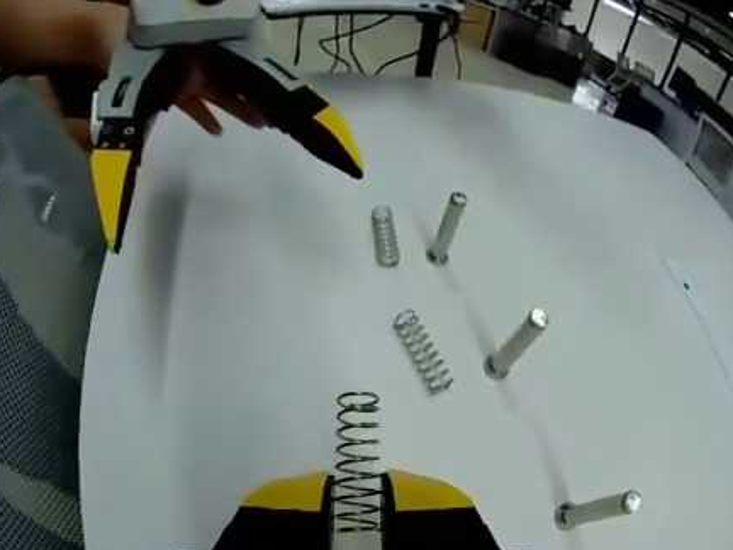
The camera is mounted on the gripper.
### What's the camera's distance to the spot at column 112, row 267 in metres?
About 0.224 m

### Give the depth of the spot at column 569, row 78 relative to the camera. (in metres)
About 3.800 m

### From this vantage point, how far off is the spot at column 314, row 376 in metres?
About 0.192 m

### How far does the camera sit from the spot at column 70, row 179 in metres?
About 0.221 m

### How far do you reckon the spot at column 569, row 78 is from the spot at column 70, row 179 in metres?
About 5.369 m

